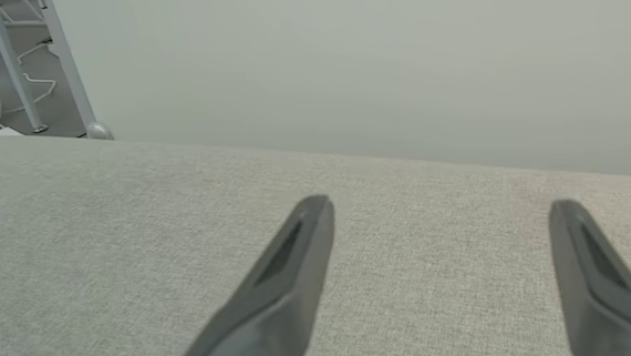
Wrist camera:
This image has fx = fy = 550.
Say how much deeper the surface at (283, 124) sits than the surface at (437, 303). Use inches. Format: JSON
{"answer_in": 17.3}
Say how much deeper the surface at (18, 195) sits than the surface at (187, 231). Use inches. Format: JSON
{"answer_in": 3.0}
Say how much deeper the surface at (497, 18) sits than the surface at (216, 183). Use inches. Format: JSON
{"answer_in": 4.0}
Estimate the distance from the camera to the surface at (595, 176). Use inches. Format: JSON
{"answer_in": 14.8}
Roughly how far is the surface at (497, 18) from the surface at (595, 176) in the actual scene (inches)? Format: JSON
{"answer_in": 8.9}
